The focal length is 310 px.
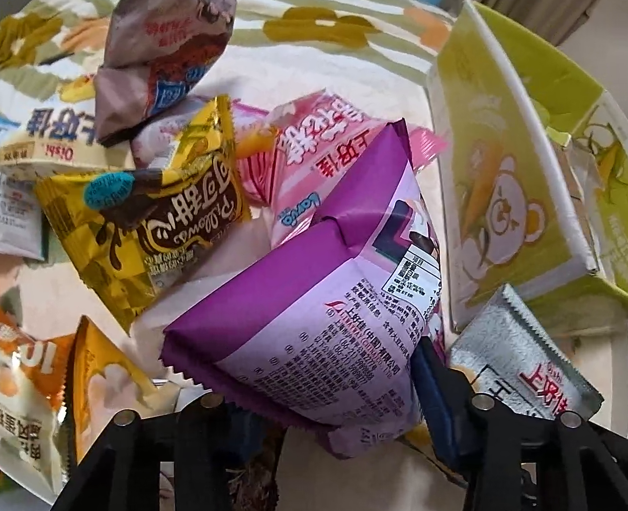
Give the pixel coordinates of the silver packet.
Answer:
(524,359)

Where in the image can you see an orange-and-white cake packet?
[7, 399]

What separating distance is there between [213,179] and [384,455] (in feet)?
0.657

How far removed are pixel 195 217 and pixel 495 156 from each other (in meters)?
0.192

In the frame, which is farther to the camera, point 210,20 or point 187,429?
point 210,20

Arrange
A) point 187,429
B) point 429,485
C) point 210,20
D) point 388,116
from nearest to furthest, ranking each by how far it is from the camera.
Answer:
point 187,429 < point 210,20 < point 429,485 < point 388,116

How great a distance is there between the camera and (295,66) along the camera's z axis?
295mm

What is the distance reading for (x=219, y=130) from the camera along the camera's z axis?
5.77 inches

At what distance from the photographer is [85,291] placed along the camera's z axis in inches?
6.93

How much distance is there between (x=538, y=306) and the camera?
0.145 metres

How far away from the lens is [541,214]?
13.2 centimetres

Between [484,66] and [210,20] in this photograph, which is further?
[484,66]

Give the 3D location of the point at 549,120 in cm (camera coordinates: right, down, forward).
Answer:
(33.9, -20.7, 32.7)

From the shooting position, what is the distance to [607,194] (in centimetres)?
26.3

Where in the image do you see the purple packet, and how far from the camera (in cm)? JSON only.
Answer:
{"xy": [313, 319], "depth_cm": 7.7}

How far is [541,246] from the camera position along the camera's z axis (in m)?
0.131

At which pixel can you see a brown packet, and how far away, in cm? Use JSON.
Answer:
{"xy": [163, 41], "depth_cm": 13.3}

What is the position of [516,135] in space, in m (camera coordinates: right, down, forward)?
(0.125, -0.078, 0.155)

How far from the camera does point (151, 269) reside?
140 mm

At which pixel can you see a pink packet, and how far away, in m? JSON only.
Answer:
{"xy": [319, 157], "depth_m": 0.168}

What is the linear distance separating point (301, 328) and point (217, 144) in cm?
11.0

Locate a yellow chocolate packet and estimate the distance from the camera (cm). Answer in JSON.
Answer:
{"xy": [147, 222], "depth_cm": 12.7}

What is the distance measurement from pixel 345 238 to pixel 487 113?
0.601 ft
